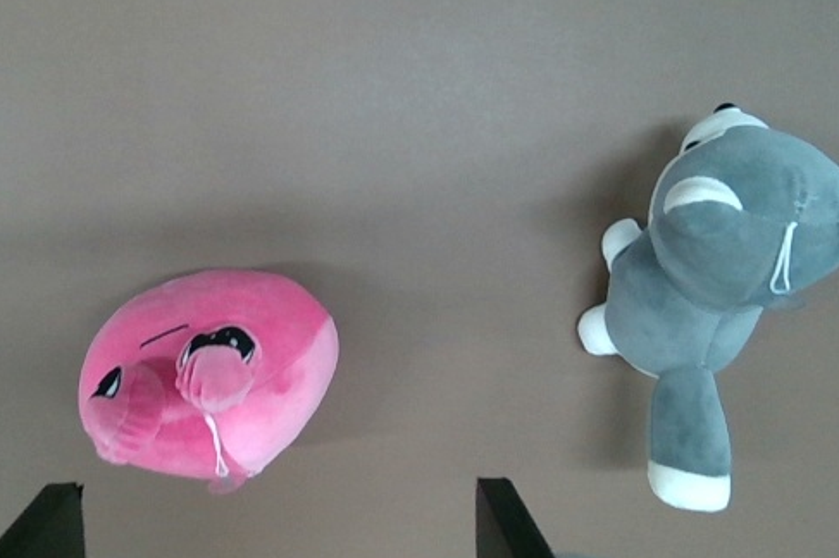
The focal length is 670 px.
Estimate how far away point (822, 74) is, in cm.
51.4
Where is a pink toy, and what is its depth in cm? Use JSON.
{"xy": [207, 374], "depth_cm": 36.7}
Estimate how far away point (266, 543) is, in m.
0.59
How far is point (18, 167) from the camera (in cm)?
54.2
